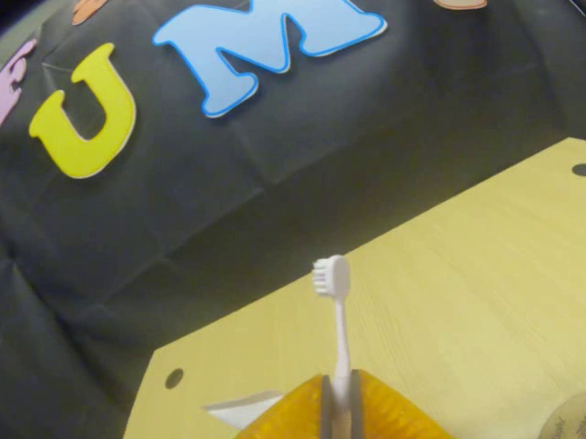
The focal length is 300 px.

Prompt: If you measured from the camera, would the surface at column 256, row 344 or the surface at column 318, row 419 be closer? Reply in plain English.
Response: The surface at column 318, row 419 is closer.

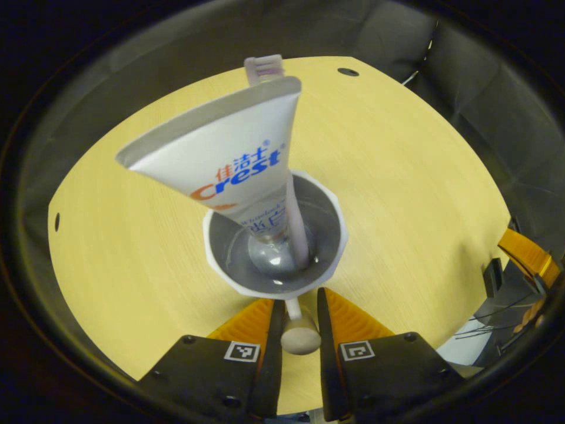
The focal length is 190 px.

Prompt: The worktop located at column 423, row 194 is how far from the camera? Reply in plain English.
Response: Estimated at 0.179 meters.

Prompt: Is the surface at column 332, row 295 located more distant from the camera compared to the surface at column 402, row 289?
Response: no

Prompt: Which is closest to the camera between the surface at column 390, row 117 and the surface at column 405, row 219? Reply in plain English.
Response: The surface at column 405, row 219, by the look of it.

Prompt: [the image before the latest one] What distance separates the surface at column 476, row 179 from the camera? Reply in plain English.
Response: It's roughly 0.523 meters from the lens.

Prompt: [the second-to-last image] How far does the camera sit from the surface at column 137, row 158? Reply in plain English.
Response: Approximately 0.550 meters.

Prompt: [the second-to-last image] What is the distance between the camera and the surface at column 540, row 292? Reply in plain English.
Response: That's 0.231 meters.

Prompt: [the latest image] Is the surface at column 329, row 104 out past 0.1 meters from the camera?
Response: yes

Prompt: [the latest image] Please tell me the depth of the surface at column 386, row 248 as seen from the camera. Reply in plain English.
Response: Looks like 0.170 meters.

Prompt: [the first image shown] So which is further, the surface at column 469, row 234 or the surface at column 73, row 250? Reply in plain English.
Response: The surface at column 73, row 250 is farther.

